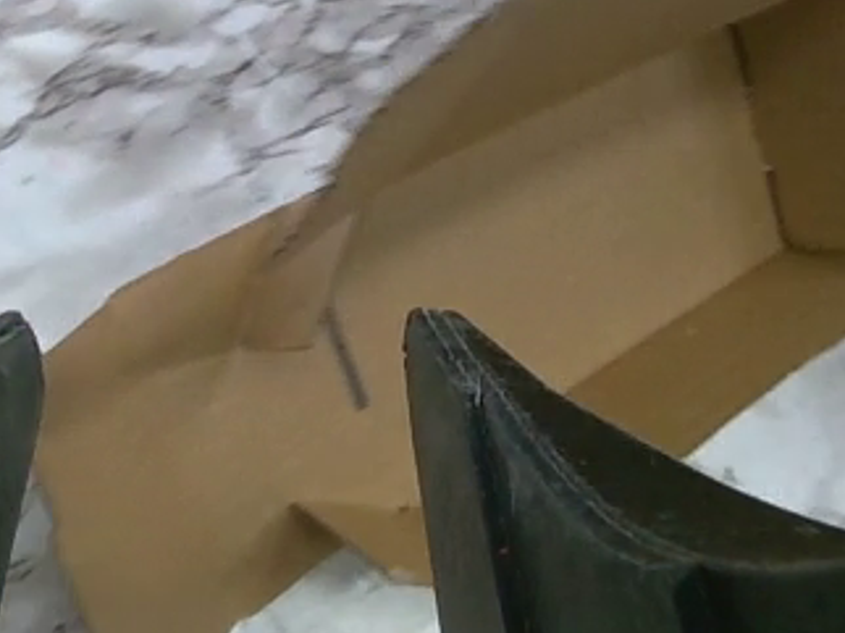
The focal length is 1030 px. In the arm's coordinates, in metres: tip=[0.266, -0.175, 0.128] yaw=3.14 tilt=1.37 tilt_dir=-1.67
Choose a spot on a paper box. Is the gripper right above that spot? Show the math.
Paper box: pixel (657, 172)
Going straight down, the gripper lands at: (72, 455)
Gap right in the image ≈ 0.179 m
Gap up in the image ≈ 0.105 m
Image right, in the arm's axes = (cos(yaw), sin(yaw)) = (cos(3.14), sin(3.14)) = (-1.000, 0.002)
Image up, in the arm's axes = (-sin(yaw), cos(yaw)) = (-0.002, -1.000)
Move = gap right * image right + gap up * image up = 0.179 * (-1.000, 0.002) + 0.105 * (-0.002, -1.000) = (-0.179, -0.105) m
Target = tip + move = (0.266, -0.175) + (-0.179, -0.105) = (0.087, -0.280) m
Distance to move = sqrt((-0.179)^2 + (-0.105)^2) = 0.208 m
Lined up (within 0.02 m)? 0.208 >= 0.02, so no
